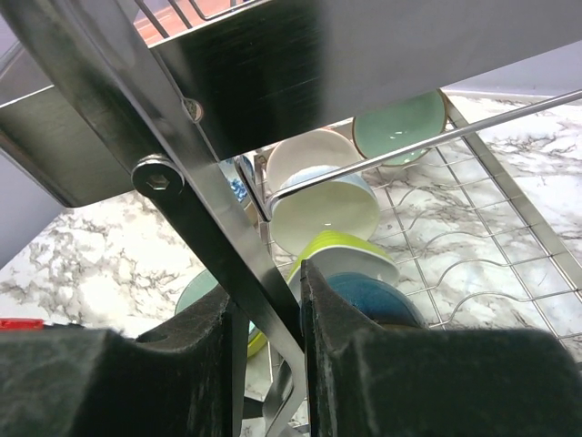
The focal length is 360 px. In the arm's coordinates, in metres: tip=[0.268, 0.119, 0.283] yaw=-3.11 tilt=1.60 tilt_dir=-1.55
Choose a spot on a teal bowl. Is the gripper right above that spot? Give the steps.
Teal bowl: pixel (413, 120)
Spot straight below the gripper: (373, 420)
Gap right in the picture ≈ 0.113 m
Gap up in the picture ≈ 0.320 m
Picture right, in the arm's axes = (cos(yaw), sin(yaw)) = (cos(-3.11), sin(-3.11)) = (-1.000, -0.032)
Picture up, in the arm's axes = (-sin(yaw), cos(yaw)) = (0.032, -1.000)
Move = gap right * picture right + gap up * picture up = 0.113 * (-1.000, -0.032) + 0.320 * (0.032, -1.000) = (-0.103, -0.324) m
Goal = tip + move = (0.268, 0.119) + (-0.103, -0.324) = (0.165, -0.205) m
Length of the move = sqrt((-0.103)^2 + (-0.324)^2) = 0.340 m
Lined up (within 0.02 m)? 0.340 >= 0.02, so no
